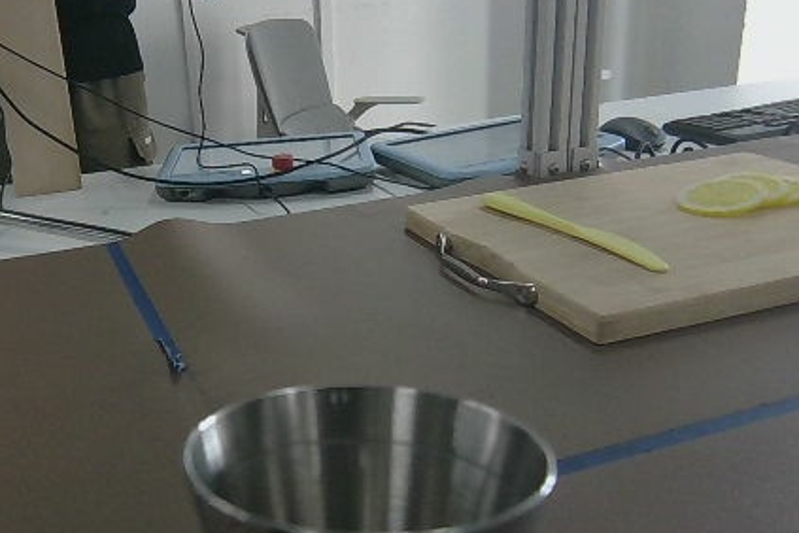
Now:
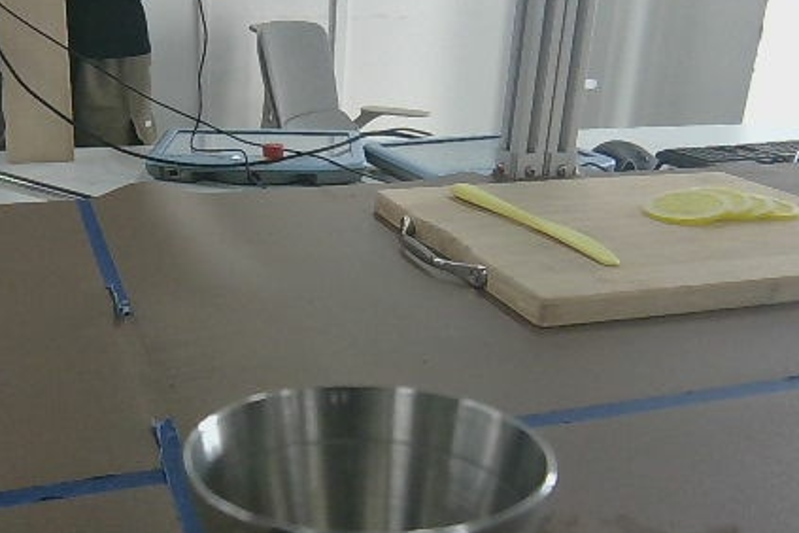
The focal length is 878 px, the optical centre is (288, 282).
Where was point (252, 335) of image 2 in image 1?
[311, 381]
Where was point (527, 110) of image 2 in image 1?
[546, 109]
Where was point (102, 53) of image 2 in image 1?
[96, 75]
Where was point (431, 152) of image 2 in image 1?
[440, 147]
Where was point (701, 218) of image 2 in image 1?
[739, 209]
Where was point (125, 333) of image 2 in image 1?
[185, 391]
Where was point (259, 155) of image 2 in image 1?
[269, 168]
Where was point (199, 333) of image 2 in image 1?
[258, 384]
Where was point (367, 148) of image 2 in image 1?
[374, 149]
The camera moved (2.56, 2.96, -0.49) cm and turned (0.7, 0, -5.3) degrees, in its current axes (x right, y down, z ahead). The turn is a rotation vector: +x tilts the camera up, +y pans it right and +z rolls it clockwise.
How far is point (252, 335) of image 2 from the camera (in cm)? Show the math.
In image 1: (311, 381)
Lens distortion: small
Corrected for the turn = (311, 381) rotated by (-0.7, 0, 5.3) degrees = (301, 394)
Disparity in y = 394 - 335 = 59 px
Pixels from centre = 394 - 282 = 112 px
Depth = (focal length · move down - pixels from centre · move ahead) / disparity = (878 · 2.96 - 112 · (-0.49)) / 59 = (2598.88 - (-54.88)) / 59 = 2653.76 / 59 = 45.0 cm
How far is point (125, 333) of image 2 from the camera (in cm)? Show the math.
In image 1: (185, 391)
Lens distortion: small
Corrected for the turn = (185, 391) rotated by (-0.7, 0, 5.3) degrees = (175, 392)
Disparity in y = 392 - 333 = 59 px
Pixels from centre = 392 - 282 = 110 px
Depth = (focal length · move down - pixels from centre · move ahead) / disparity = (878 · 2.96 - 110 · (-0.49)) / 59 = (2598.88 - (-53.9)) / 59 = 2652.78 / 59 = 45.0 cm
